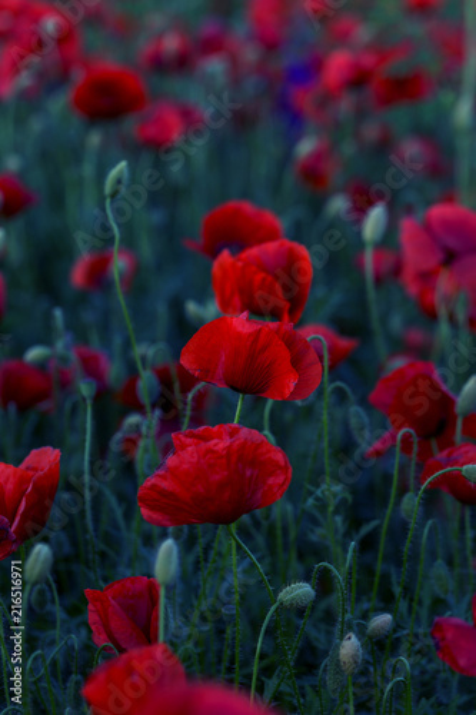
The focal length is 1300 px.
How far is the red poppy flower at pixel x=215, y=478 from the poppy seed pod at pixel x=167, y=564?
roughly 42 millimetres
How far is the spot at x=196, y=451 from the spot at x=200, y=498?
roughly 20 millimetres
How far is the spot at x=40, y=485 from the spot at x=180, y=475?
roughly 73 millimetres
